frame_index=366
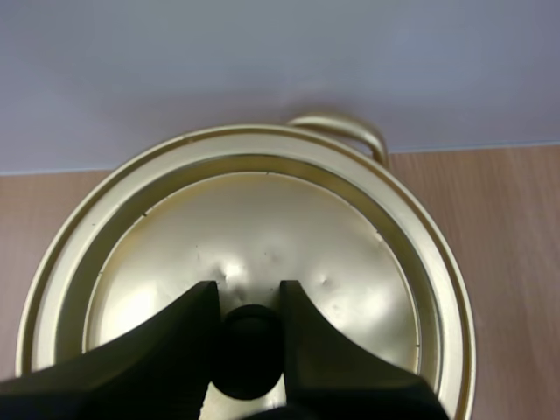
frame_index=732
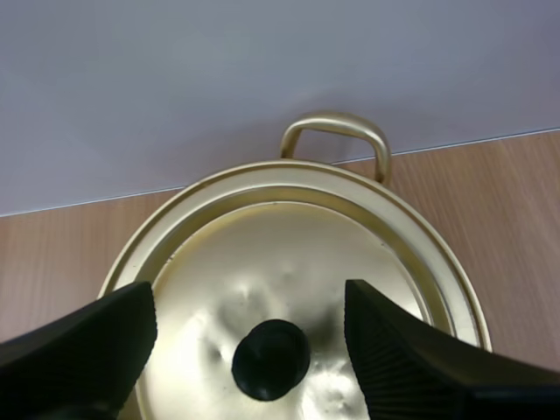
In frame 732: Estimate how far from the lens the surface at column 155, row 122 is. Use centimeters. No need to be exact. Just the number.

17

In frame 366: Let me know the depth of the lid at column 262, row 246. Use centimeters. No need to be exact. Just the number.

14

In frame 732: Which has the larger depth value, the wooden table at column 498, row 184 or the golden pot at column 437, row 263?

wooden table

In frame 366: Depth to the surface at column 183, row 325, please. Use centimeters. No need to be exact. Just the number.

9

